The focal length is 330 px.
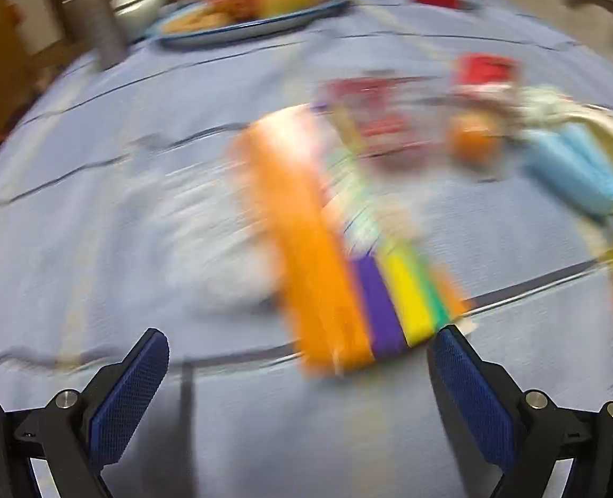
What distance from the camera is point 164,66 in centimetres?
31.4

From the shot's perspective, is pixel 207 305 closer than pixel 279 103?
Yes

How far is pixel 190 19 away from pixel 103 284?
0.398 m

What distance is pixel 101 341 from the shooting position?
130 mm

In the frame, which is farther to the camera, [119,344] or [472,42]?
[472,42]

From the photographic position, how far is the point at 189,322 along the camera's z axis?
0.440 ft

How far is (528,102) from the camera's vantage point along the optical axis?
17.7cm

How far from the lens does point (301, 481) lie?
0.310 ft

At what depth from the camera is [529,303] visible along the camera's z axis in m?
0.121

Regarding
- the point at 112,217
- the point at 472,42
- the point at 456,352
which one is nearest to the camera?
the point at 456,352

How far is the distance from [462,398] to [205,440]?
9.2 cm

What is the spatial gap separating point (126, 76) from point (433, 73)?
13.91 inches

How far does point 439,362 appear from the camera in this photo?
104mm

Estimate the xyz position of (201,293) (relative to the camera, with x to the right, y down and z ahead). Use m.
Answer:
(-0.047, 0.020, 0.142)

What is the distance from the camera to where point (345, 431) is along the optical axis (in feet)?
0.341

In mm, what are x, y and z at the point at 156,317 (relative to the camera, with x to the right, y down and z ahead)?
(-68, 32, 136)

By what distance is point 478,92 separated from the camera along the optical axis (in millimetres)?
155

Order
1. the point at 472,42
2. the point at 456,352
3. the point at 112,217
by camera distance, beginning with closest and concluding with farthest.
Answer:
the point at 456,352 < the point at 112,217 < the point at 472,42

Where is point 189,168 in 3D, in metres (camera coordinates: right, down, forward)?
(-0.074, -0.051, 0.193)

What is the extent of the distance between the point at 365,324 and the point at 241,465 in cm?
6.9

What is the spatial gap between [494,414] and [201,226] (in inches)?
6.02

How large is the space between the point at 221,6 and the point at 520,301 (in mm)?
457

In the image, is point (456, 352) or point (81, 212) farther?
point (81, 212)
